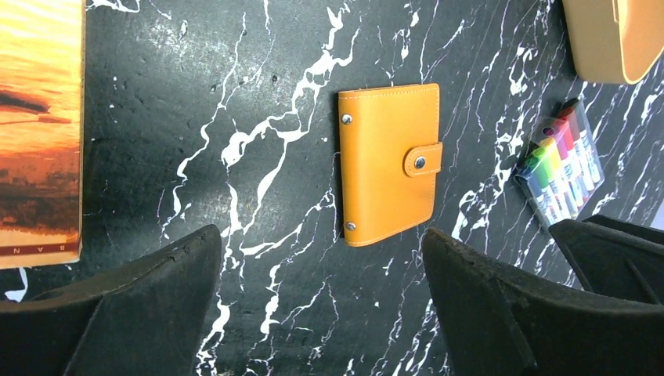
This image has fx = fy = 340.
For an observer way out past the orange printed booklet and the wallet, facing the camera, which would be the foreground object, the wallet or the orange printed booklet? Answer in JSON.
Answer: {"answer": "the wallet"}
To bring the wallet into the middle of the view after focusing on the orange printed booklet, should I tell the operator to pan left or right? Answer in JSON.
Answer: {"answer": "right"}
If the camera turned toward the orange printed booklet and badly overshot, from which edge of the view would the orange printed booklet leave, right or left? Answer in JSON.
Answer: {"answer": "right"}
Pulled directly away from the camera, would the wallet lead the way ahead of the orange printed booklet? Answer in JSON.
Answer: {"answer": "yes"}
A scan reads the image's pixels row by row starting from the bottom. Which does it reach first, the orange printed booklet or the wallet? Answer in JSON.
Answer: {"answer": "the wallet"}
